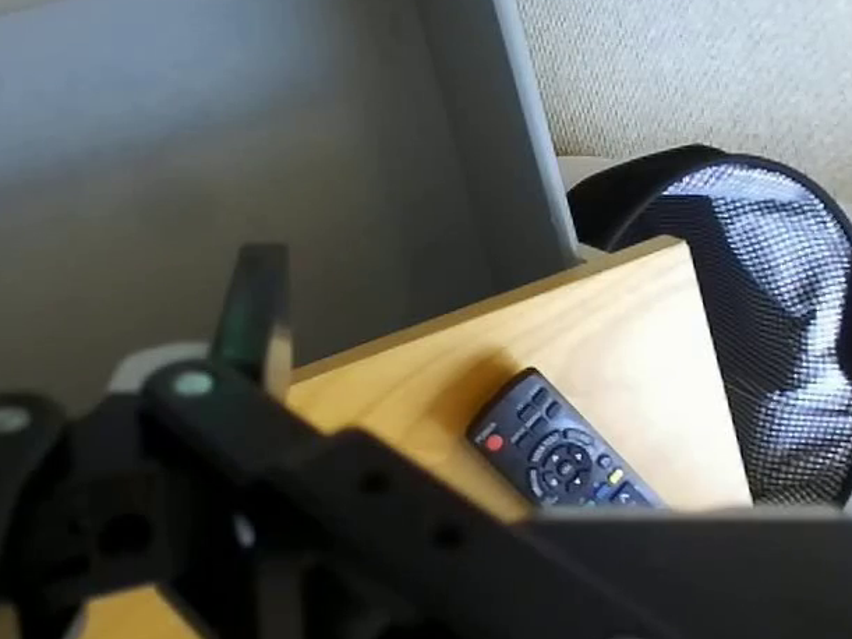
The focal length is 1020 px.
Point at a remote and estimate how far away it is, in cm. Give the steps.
Pixel: (559, 452)
Edge pixels: (526, 500), (598, 431)
Span in pixels = √((598 - 526)² + (500 - 431)²) = 100 px
Physical span ≈ 5.0 cm
Depth = focal length × physical span / span in pixels = 1020 × 5.0 / 100 = 51.0 cm
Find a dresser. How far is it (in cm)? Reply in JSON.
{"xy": [650, 350], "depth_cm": 54.3}
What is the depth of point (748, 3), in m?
1.33
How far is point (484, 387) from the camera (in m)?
0.53
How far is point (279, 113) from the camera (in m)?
0.72
